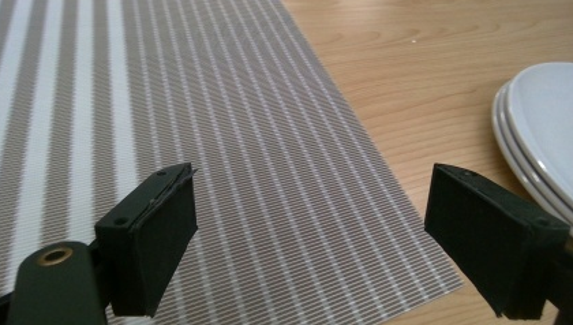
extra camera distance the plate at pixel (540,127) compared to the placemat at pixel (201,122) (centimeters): 3.1
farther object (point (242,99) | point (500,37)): point (500,37)
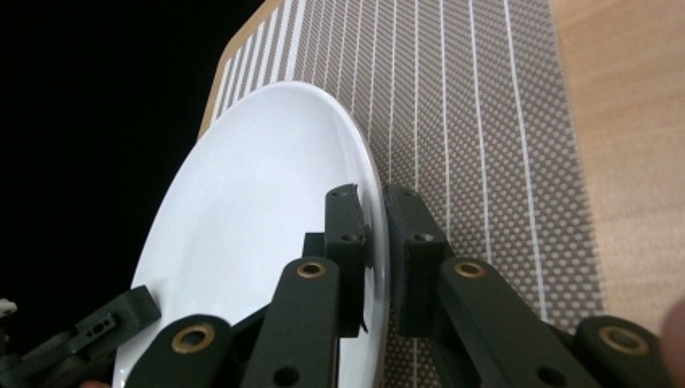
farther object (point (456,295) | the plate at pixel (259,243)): plate at pixel (259,243)
